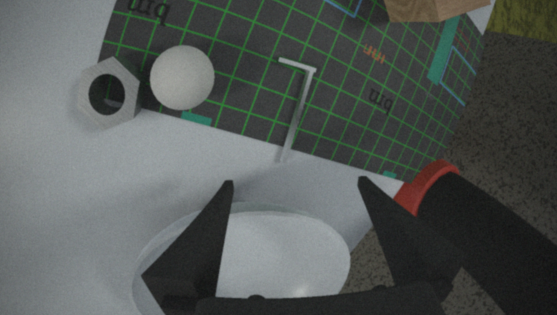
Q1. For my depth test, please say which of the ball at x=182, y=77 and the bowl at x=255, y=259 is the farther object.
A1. My answer is the bowl.

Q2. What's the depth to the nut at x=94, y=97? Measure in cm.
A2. It's about 11.9 cm away.

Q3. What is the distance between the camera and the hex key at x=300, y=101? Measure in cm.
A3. Roughly 16.9 cm from the viewpoint.

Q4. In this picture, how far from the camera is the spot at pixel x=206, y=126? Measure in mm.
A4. About 162 mm from the camera.

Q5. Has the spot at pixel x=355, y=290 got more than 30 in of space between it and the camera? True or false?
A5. False.

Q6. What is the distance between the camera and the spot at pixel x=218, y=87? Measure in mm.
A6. The spot at pixel x=218, y=87 sits about 153 mm away.

